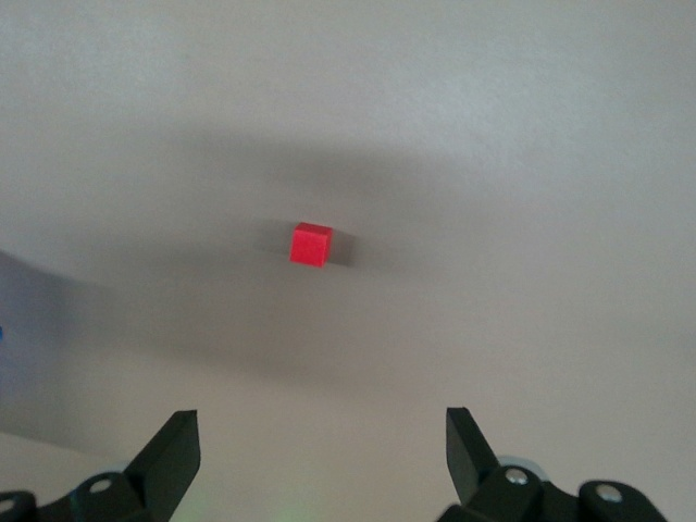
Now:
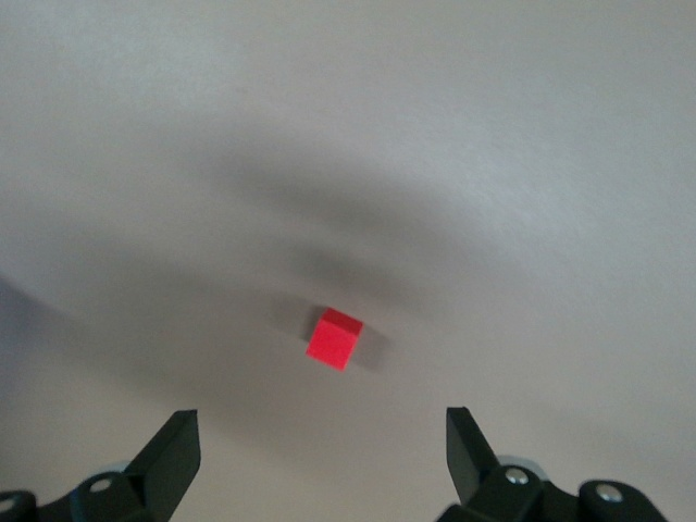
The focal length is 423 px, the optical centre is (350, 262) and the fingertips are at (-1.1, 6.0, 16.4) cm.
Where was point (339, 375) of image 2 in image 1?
[319, 272]
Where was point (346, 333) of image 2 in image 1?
[318, 235]
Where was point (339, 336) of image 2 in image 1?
[313, 239]
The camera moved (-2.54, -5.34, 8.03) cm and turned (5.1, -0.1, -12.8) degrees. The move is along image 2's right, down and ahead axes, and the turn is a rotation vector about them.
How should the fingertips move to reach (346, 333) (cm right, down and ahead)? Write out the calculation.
Same point in image 1: (318, 235)
Lens distortion: small
Without the rotation = (318, 235) rotated by (-5.1, 0.1, 12.8) degrees = (321, 266)
Shift in y = 266 - 333 = -67 px
Pixels from centre = 266 - 262 = 4 px
Depth = (focal length * move down - pixels from centre * move ahead) / shift = (423 * (-5.34) - 4 * 8.03) / (-67) = (-2258.82 - 32.12) / (-67) = -2290.94 / (-67) = 34.2 cm
Right of the camera = (x - centre x) * depth / focal length = (346 - 350) * 34.2 / 423 = -0.3 cm
Down from the camera = (y - centre y) * depth / focal length = (333 - 262) * 34.2 / 423 = 5.7 cm
Offset = (right, down, depth) - fingertips = (-0.3, 5.7, 34.2) - (-1.1, 6.0, 16.4) = (0.8, -0.3, 17.8) cm
Between the fingers? no
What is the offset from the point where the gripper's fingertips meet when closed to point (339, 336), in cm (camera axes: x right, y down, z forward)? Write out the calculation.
Same point in image 1: (313, 239)
Lens distortion: small
Without the rotation = (313, 239) rotated by (-5.1, 0.1, 12.8) degrees = (316, 269)
Shift in y = 269 - 336 = -67 px
Pixels from centre = 269 - 262 = 7 px
Depth = (focal length * move down - pixels from centre * move ahead) / shift = (423 * (-5.34) - 7 * 8.03) / (-67) = (-2258.82 - 56.21) / (-67) = -2315.03 / (-67) = 34.6 cm
Right of the camera = (x - centre x) * depth / focal length = (339 - 350) * 34.6 / 423 = -0.9 cm
Down from the camera = (y - centre y) * depth / focal length = (336 - 262) * 34.6 / 423 = 6.1 cm
Offset = (right, down, depth) - fingertips = (-0.9, 6.1, 34.6) - (-1.1, 6.0, 16.4) = (0.2, 0.1, 18.2) cm
Between the fingers? no
